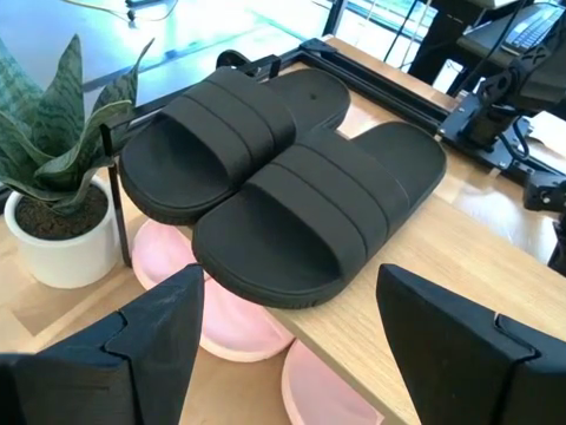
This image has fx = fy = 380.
Next target the pink slide at (245,337): what gripper-frame move gets the fingertips there? Don't use digits. Answer: Left by one centimetre, then down by eighteen centimetres, then forward by twenty-one centimetres
Along the gripper's pointing direction, would the black slide at (287,241) lie beyond a 21 centimetres advance? Answer: No
The black slide at (287,241): left or right of the hand? Answer: Right
